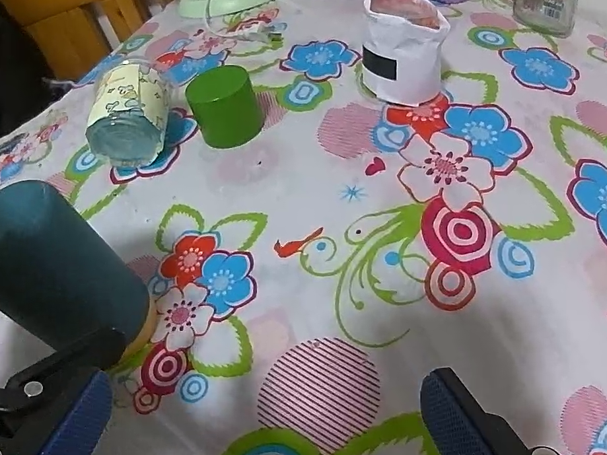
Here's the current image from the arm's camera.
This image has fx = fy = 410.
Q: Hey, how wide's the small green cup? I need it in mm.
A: Width-wise, the small green cup comes in at 47 millimeters.
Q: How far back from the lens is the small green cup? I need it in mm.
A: The small green cup lies at roughly 271 millimeters from the camera.
